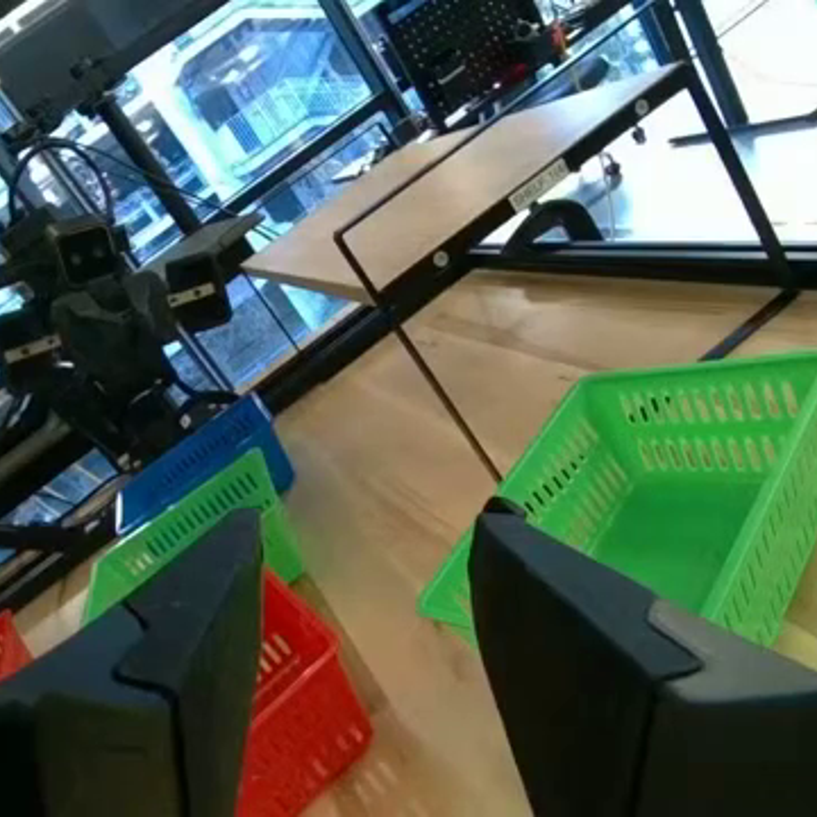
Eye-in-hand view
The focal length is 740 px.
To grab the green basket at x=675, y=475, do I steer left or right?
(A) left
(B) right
B
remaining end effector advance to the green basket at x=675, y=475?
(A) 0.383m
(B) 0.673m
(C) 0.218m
C
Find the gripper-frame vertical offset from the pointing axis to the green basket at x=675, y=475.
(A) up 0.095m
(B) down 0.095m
B
